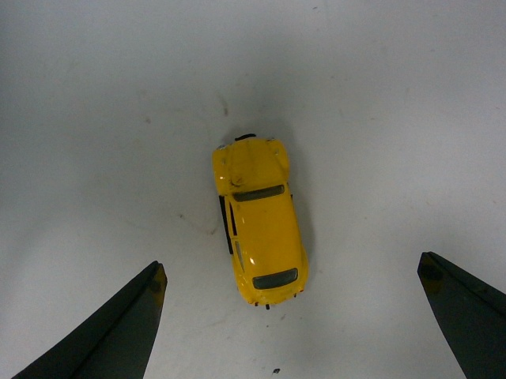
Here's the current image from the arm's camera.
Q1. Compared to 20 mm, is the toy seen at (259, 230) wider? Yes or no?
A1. yes

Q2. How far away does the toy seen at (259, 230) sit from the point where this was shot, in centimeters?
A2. That's 16.7 cm.

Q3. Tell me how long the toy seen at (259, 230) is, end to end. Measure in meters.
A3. Around 0.100 m, longest side.

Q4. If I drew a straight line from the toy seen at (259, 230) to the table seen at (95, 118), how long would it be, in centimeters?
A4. I'd say 12.9 cm.

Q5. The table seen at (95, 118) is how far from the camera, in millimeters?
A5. Around 200 mm.

